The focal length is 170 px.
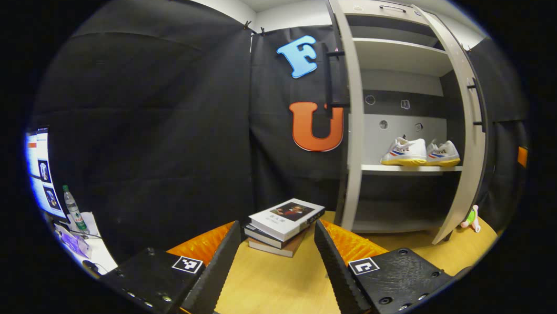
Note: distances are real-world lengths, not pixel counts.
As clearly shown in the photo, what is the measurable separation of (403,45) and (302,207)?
768 millimetres

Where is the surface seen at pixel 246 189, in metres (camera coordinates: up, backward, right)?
(-0.216, -0.942, -0.182)

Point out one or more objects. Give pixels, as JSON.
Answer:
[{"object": "small toy", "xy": [471, 218]}, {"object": "monitor", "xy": [41, 175]}, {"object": "bottle", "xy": [72, 206]}]

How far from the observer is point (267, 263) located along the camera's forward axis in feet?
1.410

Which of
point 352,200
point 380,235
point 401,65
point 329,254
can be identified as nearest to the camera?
point 329,254

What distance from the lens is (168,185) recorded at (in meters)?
0.582

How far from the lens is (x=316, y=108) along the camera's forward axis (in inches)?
32.05

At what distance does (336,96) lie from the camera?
2.571ft

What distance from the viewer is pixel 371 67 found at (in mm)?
446

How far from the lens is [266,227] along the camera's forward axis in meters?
0.517

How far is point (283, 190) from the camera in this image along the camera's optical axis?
0.967 m

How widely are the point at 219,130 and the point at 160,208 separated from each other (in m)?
0.493

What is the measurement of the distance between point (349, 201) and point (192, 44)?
914 mm

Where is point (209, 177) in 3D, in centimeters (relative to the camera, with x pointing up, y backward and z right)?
(-11.4, -74.6, -33.0)

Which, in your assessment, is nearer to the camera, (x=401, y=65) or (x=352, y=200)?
(x=352, y=200)

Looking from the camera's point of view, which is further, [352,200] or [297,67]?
[297,67]

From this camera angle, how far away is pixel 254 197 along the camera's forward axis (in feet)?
3.312

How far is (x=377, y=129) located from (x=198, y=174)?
2.473 feet
